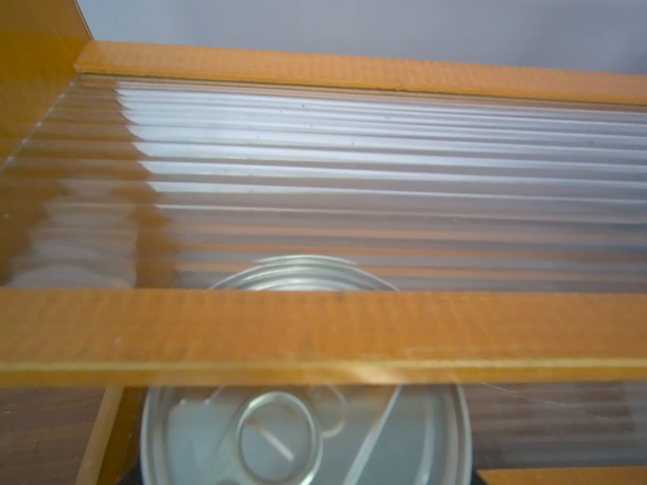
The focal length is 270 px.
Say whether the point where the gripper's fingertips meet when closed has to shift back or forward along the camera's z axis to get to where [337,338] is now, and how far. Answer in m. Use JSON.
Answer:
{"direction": "back", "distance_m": 0.032}

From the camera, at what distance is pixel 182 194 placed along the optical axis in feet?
0.279

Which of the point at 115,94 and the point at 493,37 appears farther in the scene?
the point at 493,37

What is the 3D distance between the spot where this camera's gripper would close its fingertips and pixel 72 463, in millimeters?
184

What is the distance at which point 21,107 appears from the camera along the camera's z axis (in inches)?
3.41

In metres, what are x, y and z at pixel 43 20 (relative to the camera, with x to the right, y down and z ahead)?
(-0.103, -0.076, 0.097)

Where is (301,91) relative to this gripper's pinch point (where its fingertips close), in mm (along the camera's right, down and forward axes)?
(-2, -121, 37)

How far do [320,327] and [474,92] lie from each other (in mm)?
135

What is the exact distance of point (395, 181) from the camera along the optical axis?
3.87 inches

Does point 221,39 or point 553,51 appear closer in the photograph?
point 221,39

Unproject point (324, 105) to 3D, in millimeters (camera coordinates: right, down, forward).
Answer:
(0, -55, 123)

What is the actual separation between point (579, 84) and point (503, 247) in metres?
0.116

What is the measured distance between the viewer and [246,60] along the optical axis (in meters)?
0.131

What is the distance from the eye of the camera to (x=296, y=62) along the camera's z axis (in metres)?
0.134

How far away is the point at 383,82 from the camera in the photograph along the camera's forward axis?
0.136 m

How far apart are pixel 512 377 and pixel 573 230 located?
55mm

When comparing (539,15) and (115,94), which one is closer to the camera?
(115,94)

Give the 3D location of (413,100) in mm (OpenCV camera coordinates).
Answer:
(40, -60, 134)

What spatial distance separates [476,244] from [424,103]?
0.077 meters

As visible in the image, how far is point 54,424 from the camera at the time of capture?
0.163 metres

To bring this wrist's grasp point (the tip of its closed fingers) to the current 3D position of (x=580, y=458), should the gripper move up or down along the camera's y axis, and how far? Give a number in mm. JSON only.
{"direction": "down", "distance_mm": 80}

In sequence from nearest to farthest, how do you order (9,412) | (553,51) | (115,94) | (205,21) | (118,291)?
1. (118,291)
2. (115,94)
3. (9,412)
4. (205,21)
5. (553,51)

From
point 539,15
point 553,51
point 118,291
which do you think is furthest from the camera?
point 553,51

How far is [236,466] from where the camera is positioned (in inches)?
2.43

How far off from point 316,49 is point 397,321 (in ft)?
0.962

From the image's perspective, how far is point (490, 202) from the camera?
0.312ft

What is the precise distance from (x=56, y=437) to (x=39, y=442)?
0.011 metres
